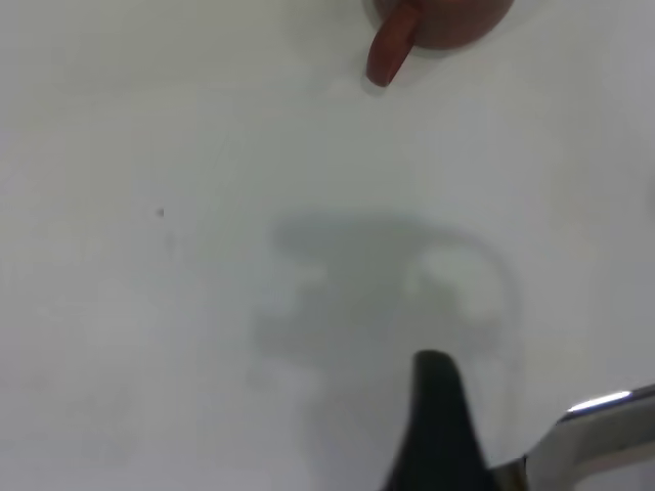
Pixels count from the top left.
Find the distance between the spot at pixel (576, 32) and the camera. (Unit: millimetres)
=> 417 mm
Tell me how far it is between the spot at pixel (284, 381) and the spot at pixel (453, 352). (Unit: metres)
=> 0.121 m
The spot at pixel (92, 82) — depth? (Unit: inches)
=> 17.9 in
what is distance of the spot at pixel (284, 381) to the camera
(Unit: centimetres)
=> 44.5 cm
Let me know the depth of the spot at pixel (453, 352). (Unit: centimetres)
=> 43.1 cm
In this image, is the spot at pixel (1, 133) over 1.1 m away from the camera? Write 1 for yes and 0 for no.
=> 0
